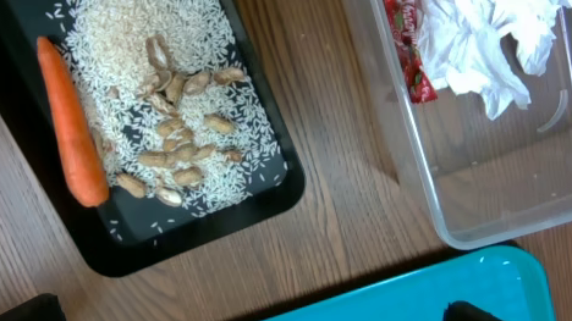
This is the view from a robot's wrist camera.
[INFO] the carrot size along longest axis: 135 mm.
[INFO] the carrot width (real): 23 mm.
[INFO] the red wrapper distance from viewpoint: 279 mm.
